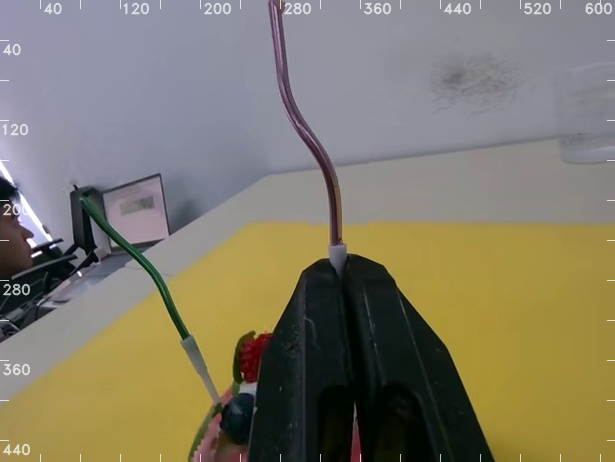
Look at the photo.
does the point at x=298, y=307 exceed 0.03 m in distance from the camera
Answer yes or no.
yes
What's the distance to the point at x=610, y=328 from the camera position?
roughly 0.199 m
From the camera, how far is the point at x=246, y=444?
roughly 0.116 m
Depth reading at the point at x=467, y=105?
roughly 0.559 m
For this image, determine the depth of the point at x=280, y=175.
roughly 0.850 m
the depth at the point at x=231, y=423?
roughly 0.118 m
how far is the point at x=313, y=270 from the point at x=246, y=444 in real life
roughly 0.069 m
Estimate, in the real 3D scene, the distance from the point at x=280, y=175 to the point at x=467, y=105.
roughly 0.426 m
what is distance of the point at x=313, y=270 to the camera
roughly 0.085 m
